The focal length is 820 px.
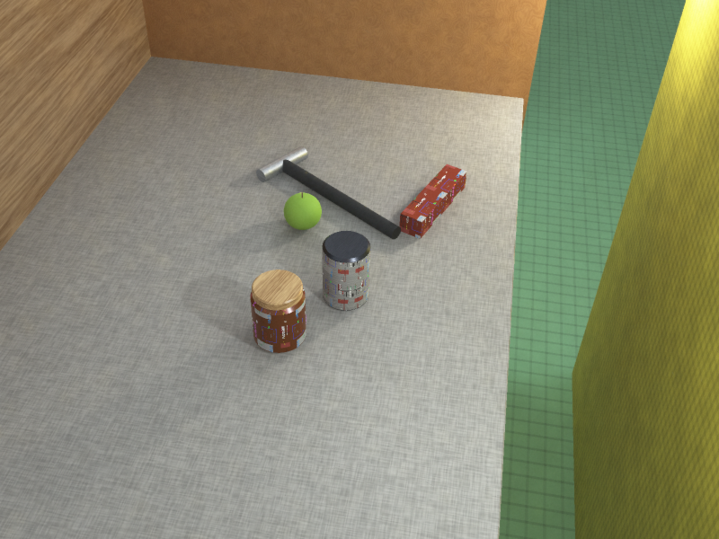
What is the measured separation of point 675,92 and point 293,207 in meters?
0.795

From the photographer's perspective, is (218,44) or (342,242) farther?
(218,44)

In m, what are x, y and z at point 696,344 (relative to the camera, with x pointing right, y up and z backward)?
(0.514, -0.115, -1.248)

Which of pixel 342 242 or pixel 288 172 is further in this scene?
pixel 288 172

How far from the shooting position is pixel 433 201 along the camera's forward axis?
4.749 ft

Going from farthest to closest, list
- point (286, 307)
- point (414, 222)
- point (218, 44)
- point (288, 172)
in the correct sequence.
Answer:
point (218, 44)
point (288, 172)
point (414, 222)
point (286, 307)

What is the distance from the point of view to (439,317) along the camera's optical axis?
4.233 ft

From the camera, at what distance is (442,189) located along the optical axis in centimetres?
147.6

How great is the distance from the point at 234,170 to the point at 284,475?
69.6cm

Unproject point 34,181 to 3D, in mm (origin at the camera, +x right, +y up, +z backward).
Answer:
(-580, 158, -1458)

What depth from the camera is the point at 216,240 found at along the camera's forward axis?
4.642 ft

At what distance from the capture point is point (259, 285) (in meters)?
1.181

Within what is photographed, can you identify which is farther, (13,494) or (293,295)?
(293,295)

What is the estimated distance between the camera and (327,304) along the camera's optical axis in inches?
51.15

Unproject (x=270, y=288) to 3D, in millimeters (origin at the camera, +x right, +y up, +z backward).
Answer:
(-127, -28, -1176)

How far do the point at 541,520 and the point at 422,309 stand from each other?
3.184 feet

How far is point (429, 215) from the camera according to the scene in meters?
1.424

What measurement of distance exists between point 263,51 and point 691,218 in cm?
98.8

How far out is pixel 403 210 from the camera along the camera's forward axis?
1426 mm

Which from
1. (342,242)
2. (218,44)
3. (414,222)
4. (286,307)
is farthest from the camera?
(218,44)

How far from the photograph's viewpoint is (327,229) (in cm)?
144.4

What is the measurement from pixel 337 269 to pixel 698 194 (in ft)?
2.016

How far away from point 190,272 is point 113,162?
1.204ft
